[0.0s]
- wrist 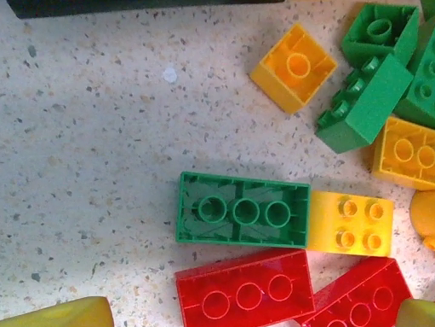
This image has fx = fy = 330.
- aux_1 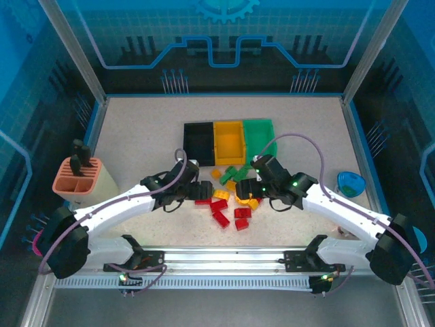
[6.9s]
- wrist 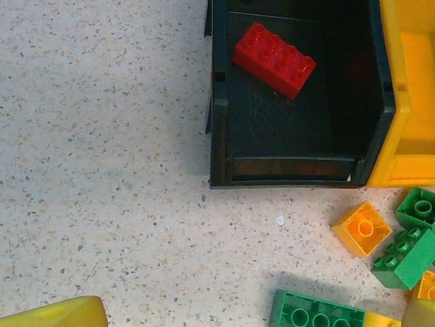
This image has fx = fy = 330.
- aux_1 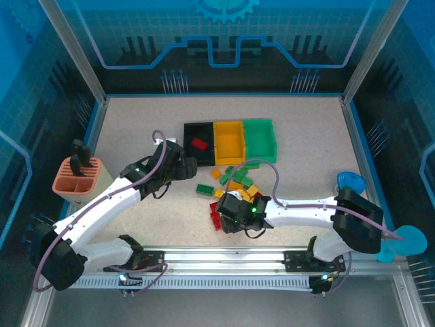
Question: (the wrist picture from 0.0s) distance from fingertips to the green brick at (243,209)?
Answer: 7.6cm

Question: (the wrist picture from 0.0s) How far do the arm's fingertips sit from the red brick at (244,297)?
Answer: 6.6cm

